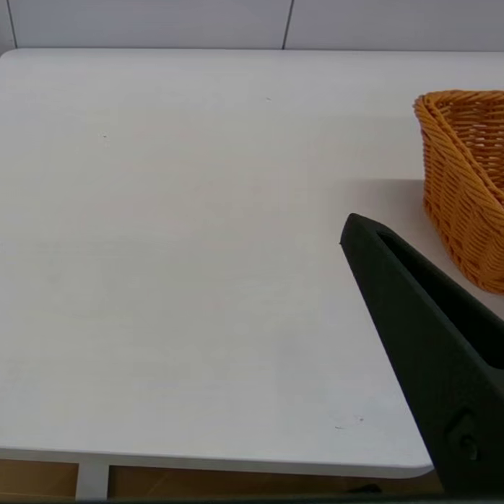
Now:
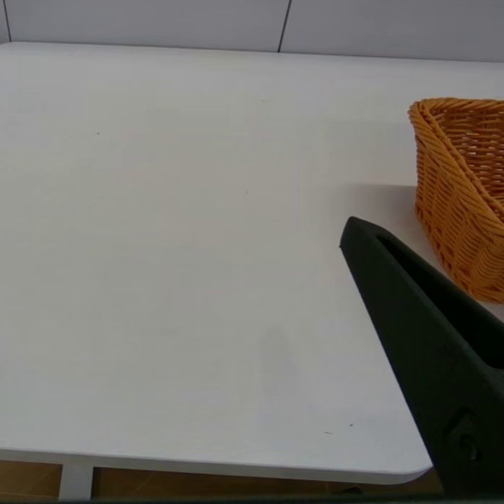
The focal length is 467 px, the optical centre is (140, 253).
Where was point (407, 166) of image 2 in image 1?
[414, 160]
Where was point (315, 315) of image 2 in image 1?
[323, 312]
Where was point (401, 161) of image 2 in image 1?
[407, 155]
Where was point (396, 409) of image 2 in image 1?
[406, 403]
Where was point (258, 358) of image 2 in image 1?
[267, 355]
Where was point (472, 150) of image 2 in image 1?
[480, 142]
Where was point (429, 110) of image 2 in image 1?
[434, 103]
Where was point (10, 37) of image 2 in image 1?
[16, 44]
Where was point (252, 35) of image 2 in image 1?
[255, 34]
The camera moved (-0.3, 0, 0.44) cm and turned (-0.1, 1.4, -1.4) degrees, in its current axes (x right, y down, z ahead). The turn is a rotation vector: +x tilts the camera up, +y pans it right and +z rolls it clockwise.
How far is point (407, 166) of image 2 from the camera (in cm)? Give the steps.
Match in image 1: (414, 160)
Lens distortion: small
Without the rotation = (414, 160) rotated by (0.1, -1.4, 1.4) degrees = (401, 167)
Shift in x = 401 − 407 = -6 px, too small to triangulate
Estimated depth ≈ 48.9 cm
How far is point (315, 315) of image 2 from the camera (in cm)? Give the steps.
Match in image 1: (323, 312)
Lens distortion: small
Without the rotation = (323, 312) rotated by (0.1, -1.4, 1.4) degrees = (308, 315)
Shift in x = 308 − 315 = -7 px, too small to triangulate
Estimated depth ≈ 34.6 cm
